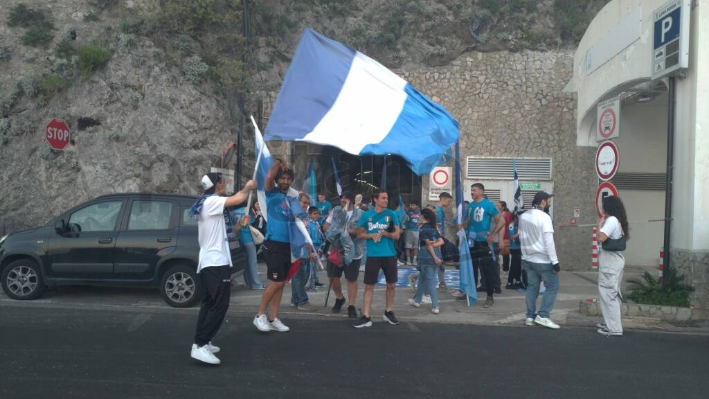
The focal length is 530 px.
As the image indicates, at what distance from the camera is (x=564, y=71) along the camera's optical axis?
14492 millimetres

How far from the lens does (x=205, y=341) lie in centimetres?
522

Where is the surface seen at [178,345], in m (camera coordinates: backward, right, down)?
(-5.93, -1.96, 1.62)

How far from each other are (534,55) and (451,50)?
235 centimetres

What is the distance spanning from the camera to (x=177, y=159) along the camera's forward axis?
45.8 ft

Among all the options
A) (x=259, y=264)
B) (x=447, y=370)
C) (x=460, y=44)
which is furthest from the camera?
(x=460, y=44)

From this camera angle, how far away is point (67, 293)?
8.95 meters

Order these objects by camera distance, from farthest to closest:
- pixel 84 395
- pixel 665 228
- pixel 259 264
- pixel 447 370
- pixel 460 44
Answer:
pixel 460 44, pixel 259 264, pixel 665 228, pixel 447 370, pixel 84 395

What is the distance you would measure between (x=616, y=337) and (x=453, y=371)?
2.92m

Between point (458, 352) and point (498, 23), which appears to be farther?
point (498, 23)

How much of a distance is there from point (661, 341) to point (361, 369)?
4092 millimetres

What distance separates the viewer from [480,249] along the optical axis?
909cm

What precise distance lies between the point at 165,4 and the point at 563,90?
36.4ft

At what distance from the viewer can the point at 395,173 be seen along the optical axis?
15.5 meters

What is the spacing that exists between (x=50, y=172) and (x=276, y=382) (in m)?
11.8

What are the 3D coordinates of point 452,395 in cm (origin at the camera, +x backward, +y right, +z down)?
(-458, 84, 169)

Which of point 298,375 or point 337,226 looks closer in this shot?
point 298,375

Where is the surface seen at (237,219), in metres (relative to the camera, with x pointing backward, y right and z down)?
(-8.22, -1.80, 0.32)

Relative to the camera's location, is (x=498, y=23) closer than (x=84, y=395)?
No

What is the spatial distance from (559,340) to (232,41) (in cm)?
1253

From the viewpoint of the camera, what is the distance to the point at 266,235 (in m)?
6.54

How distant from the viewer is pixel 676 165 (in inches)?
328

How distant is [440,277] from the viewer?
9438 mm
